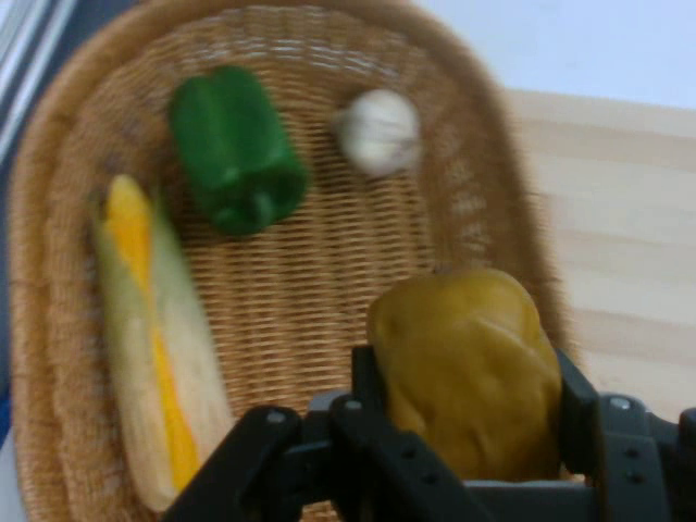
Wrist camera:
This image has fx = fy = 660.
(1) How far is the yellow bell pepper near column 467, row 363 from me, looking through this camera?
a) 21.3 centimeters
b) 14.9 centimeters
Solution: b)
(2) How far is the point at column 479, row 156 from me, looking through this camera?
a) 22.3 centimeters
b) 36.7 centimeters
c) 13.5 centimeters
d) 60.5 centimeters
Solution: b)
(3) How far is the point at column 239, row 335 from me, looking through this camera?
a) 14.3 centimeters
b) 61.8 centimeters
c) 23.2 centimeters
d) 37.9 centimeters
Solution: d)
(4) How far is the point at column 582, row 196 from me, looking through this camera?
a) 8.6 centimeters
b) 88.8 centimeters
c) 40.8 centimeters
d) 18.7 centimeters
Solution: c)
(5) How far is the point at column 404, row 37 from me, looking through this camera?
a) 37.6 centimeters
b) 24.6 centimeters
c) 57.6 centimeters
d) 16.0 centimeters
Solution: a)
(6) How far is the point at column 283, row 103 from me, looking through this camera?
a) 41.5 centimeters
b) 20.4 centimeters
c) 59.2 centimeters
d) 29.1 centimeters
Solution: a)
